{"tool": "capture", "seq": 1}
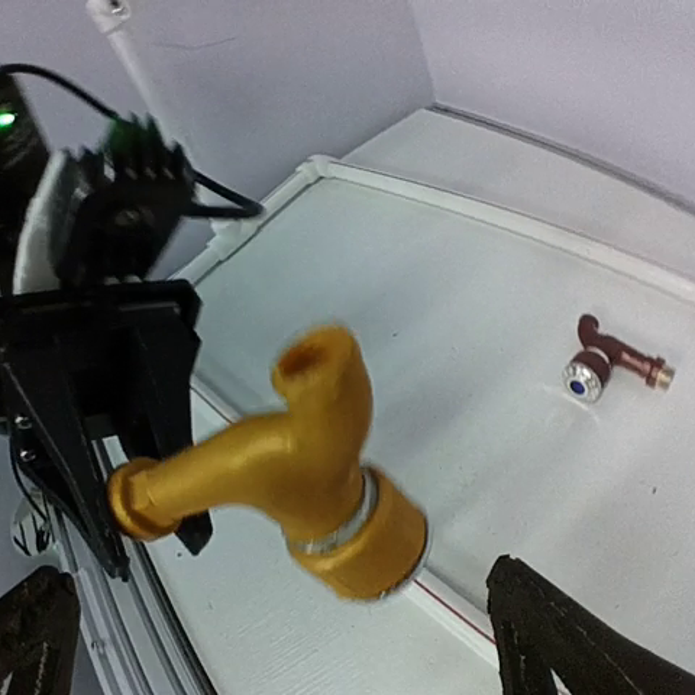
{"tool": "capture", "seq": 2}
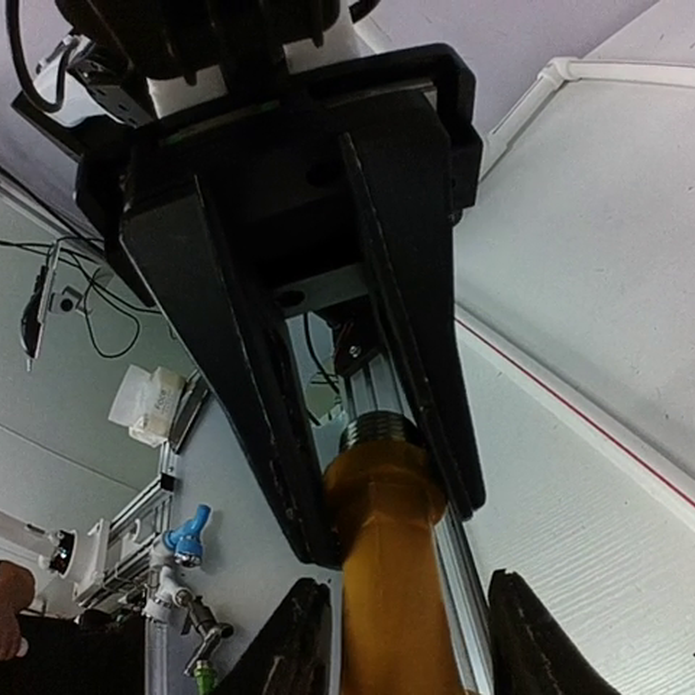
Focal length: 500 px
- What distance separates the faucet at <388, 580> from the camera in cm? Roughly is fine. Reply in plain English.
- Looks like 8 centimeters.
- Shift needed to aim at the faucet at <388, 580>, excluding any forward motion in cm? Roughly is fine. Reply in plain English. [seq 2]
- Translate 1 centimeter to the left and 2 centimeters up.
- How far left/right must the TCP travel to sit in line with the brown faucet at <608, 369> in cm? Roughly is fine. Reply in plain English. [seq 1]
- Roughly 28 centimeters to the right for the brown faucet at <608, 369>.
